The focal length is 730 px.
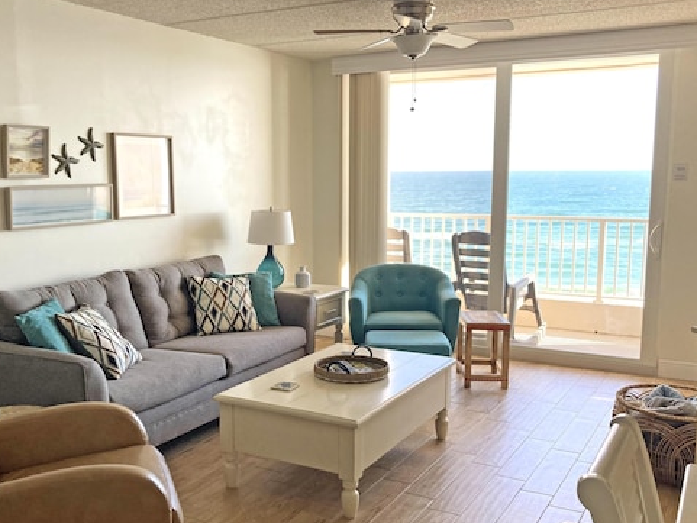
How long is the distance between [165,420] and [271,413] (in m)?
0.73

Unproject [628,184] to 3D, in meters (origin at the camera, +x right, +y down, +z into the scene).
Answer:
(5.02, -1.37, 13.52)

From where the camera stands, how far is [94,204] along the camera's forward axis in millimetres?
4253

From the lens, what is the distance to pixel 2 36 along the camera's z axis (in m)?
3.66

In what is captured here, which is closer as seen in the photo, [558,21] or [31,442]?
[31,442]

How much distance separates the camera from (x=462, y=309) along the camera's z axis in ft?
19.9

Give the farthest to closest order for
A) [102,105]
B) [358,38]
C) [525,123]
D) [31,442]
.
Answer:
[525,123]
[358,38]
[102,105]
[31,442]

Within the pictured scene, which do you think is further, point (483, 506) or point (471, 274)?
point (471, 274)

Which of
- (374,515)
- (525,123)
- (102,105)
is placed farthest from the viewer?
(525,123)

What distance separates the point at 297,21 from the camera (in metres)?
4.56

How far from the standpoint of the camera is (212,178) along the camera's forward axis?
206 inches

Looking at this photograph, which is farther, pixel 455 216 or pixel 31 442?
pixel 455 216

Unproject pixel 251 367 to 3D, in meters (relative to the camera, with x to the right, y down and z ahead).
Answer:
(-0.56, 0.61, 4.22)

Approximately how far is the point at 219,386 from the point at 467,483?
1415mm

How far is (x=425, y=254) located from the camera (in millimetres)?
7103

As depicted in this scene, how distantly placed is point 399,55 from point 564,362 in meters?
2.65

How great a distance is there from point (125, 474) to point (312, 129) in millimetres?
4582

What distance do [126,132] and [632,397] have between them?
3.23 meters

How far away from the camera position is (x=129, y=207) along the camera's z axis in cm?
450

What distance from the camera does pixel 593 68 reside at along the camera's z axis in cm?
676

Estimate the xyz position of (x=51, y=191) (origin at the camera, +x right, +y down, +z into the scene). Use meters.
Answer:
(-1.63, -0.38, 3.97)

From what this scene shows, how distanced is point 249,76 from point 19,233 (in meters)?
2.37

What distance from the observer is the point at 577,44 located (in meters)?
5.20
